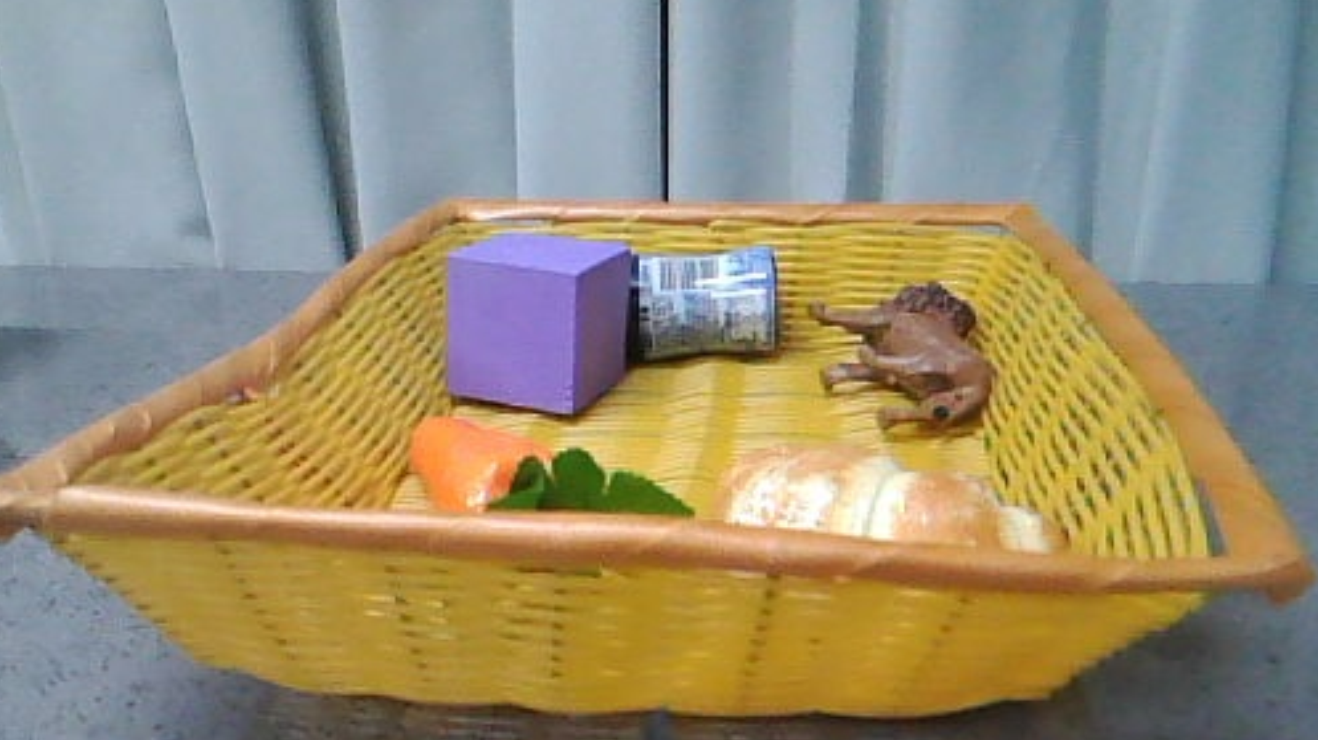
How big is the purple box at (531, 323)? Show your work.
Physical size ≈ 7.8 cm
Edge pixels: (449, 323), (627, 323)
Size in pixels = 627 - 449 = 178 px
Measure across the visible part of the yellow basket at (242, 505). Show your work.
Physical size ≈ 29.3 cm
Edge pixels: (44, 454), (1247, 462)
Size in pixels = √((1247 - 44)² + (462 - 454)²) = 1203 px
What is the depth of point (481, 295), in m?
0.52
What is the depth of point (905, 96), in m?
0.72
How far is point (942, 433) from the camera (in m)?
0.51
